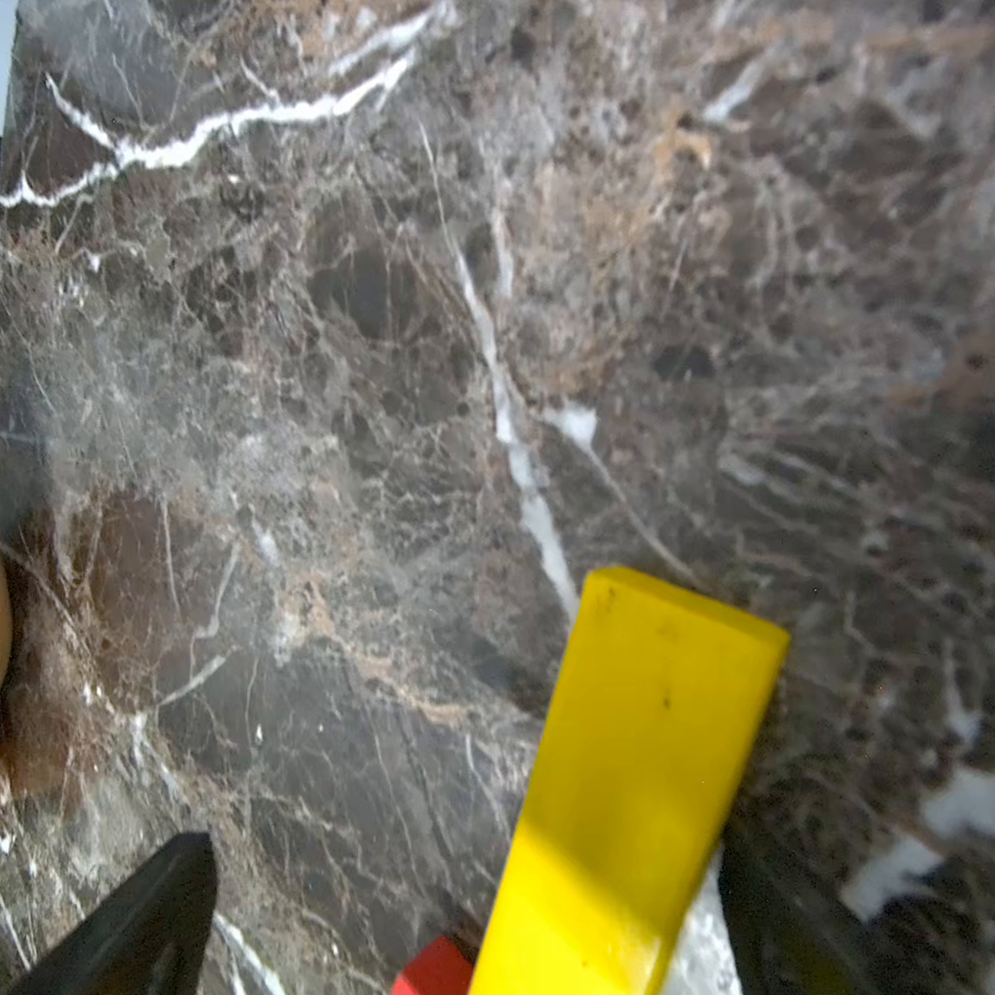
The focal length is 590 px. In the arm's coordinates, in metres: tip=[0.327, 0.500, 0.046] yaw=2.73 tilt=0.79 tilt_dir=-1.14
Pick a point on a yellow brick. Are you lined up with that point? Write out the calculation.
Yellow brick: pixel (627, 780)
Where the gripper would land if lowered vertically: (507, 825)
Gap right in the picture ≈ 0.023 m
Gap up in the picture ≈ 0.013 m
Picture right, in the arm's axes = (cos(yaw), sin(yaw)) = (cos(2.73), sin(2.73)) = (-0.916, 0.400)
Picture up, in the arm's axes = (-sin(yaw), cos(yaw)) = (-0.400, -0.916)
Move = gap right · picture right + gap up · picture up = 0.023 · (-0.916, 0.400) + 0.013 · (-0.400, -0.916) = (-0.026, -0.003) m
New position = tip + move = (0.327, 0.500) + (-0.026, -0.003) = (0.301, 0.497) m
Distance to move = √((-0.026)² + (-0.003)²) = 0.026 m
Lined up (within 0.02 m)? 0.026 ≥ 0.02, so no
